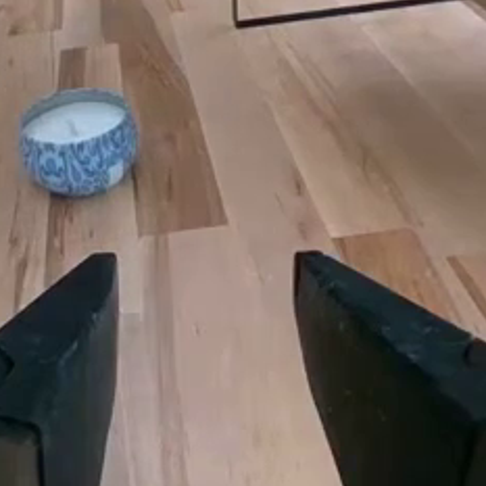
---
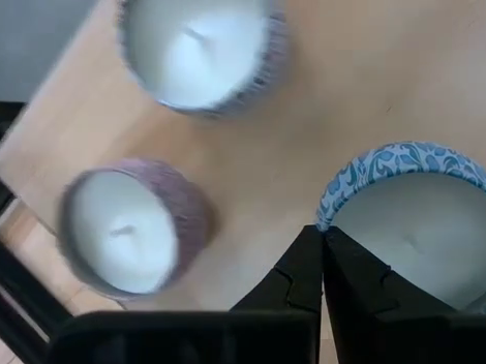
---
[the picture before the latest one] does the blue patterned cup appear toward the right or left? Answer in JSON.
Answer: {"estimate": "left"}
